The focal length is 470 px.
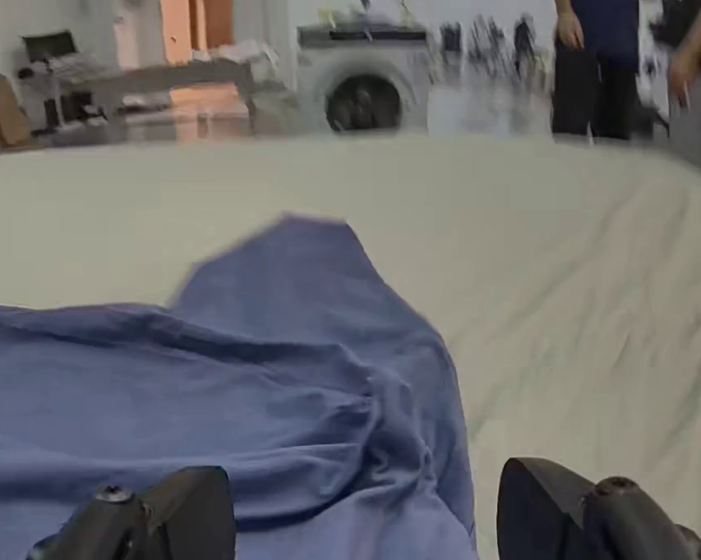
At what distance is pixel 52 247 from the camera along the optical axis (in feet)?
1.65

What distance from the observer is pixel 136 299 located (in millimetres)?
400

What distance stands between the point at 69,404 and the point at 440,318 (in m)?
0.28

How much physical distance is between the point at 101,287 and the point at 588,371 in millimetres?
431

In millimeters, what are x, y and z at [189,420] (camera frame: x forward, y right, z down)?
(261, -96, 84)

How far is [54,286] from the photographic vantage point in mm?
417

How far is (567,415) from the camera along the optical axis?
26.5 centimetres

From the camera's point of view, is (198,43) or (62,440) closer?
(62,440)

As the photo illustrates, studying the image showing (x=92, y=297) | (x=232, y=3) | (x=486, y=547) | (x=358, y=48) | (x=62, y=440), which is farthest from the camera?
(x=232, y=3)

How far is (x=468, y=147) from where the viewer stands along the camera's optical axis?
2.841 ft

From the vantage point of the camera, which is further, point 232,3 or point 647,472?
point 232,3

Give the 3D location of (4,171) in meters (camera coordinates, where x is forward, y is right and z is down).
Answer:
(0.868, -0.799, -0.240)

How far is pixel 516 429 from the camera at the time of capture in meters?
0.26

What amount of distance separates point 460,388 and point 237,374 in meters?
0.14

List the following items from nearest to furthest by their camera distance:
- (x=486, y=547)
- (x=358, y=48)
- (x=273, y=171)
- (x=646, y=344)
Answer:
(x=486, y=547)
(x=646, y=344)
(x=273, y=171)
(x=358, y=48)

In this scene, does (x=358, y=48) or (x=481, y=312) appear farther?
(x=358, y=48)

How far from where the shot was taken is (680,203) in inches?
23.77

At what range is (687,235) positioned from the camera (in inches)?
19.46

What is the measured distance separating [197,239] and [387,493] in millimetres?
391

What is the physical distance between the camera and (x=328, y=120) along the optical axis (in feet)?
6.77

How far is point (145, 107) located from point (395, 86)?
5.19 metres

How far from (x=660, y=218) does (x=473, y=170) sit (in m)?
0.30

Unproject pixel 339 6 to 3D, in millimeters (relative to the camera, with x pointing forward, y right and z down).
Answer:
(7075, -225, -4660)
